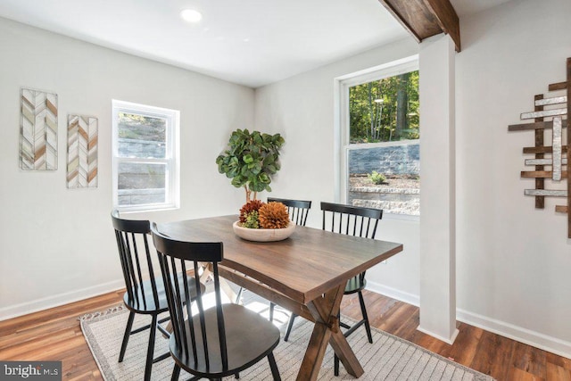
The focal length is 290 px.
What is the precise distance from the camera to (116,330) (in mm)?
2182

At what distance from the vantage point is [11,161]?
94.2 inches

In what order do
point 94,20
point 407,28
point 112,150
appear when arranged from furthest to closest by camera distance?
point 112,150 → point 94,20 → point 407,28

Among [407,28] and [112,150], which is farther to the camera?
[112,150]

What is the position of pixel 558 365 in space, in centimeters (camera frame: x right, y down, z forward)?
(173, 110, 180)

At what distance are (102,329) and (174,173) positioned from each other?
179 cm

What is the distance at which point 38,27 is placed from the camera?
2.47 metres

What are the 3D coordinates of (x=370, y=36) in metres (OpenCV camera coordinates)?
(0.78, -1.42, 2.63)

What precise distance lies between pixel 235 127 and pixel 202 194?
3.45 ft

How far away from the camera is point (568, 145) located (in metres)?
1.86

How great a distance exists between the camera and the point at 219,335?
3.55 feet

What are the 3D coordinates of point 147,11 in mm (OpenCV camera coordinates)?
(-1079, -1403, 2234)

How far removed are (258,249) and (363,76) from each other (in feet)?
7.91

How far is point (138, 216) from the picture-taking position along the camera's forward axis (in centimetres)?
308

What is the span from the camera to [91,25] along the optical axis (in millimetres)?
2441

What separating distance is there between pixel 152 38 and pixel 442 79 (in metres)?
2.54

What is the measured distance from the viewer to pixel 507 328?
212cm

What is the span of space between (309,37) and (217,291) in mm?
2455

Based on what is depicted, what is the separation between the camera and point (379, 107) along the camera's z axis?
298 cm

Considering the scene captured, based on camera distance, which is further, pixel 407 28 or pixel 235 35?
pixel 235 35

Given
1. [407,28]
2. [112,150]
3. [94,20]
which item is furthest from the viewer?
[112,150]

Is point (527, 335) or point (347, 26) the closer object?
point (527, 335)

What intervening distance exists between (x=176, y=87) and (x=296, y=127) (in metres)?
1.51
